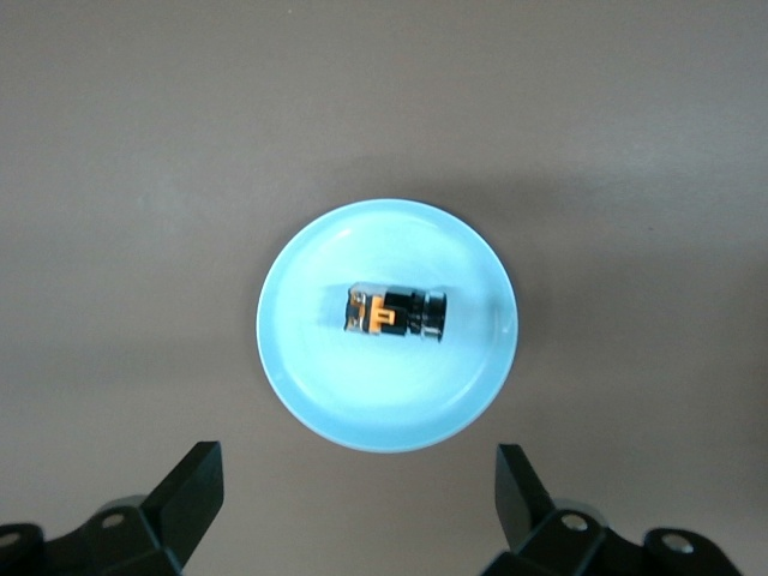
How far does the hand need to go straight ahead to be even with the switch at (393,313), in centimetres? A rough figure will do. 15 cm.
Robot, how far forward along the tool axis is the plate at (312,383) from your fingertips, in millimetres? 184 mm.
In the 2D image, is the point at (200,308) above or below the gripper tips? Above.
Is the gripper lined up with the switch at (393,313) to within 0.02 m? Nope.
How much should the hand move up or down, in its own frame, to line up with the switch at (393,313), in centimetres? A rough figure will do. 4 cm up.
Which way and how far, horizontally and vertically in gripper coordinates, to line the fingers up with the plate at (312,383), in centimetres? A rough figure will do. 5 cm left; 2 cm down.
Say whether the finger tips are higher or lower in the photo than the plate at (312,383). Lower.
